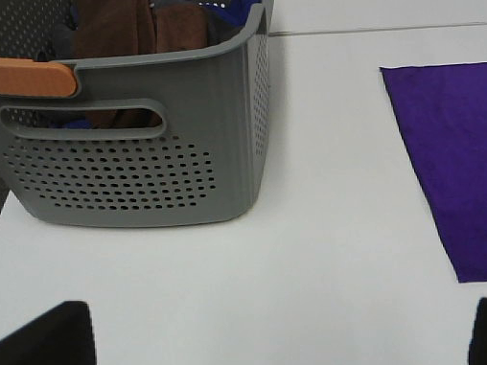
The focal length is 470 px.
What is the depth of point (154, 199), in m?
0.418
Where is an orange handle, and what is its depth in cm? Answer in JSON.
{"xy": [25, 78], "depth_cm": 31.0}
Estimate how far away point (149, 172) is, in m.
0.391
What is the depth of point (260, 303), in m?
0.399
